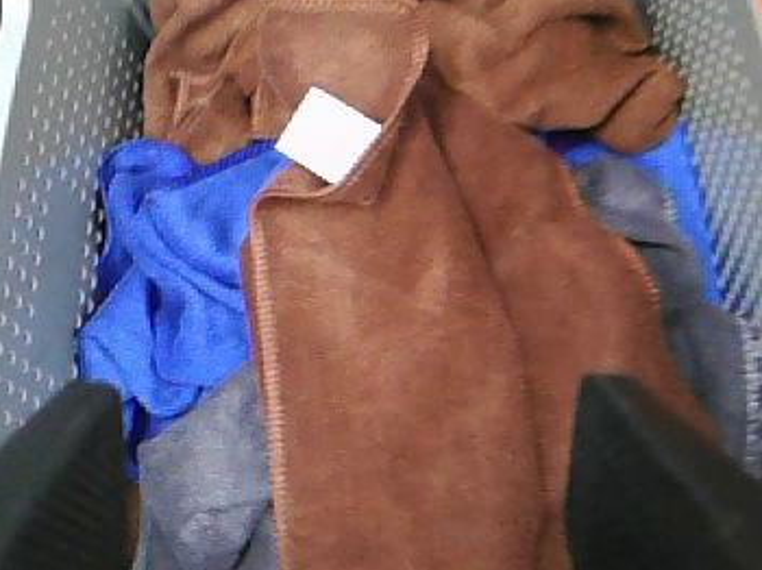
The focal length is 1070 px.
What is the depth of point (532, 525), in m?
0.34
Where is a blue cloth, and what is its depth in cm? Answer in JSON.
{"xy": [173, 279], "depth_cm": 42.1}
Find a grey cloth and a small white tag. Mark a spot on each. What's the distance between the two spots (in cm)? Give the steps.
Grey cloth: pixel (205, 547), depth ≈ 37.5 cm
Small white tag: pixel (329, 129), depth ≈ 38.0 cm
Gap in the image plane ≈ 15.2 cm
Depth gap = 38.0 - 37.5 = 0.5 cm
Distance = √(gap in the image plane² + depth gap²) = √(15.2² + 0.5²) = 15.2 cm
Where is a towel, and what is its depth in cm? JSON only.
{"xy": [412, 399], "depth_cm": 36.5}
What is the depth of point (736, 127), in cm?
36.5
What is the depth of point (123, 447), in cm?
12.0
